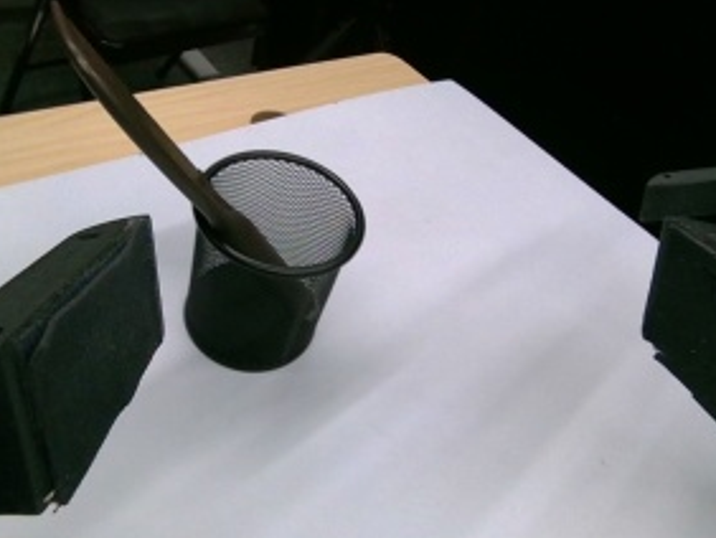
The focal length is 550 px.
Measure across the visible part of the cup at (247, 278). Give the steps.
True size ≈ 12.7 cm
Endpoints: (208, 357), (306, 162)
Size in pixels = √((306 − 208)² + (357 − 162)²) = 218 px
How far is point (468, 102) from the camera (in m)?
0.64
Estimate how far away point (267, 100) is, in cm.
56.2
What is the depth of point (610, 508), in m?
0.34
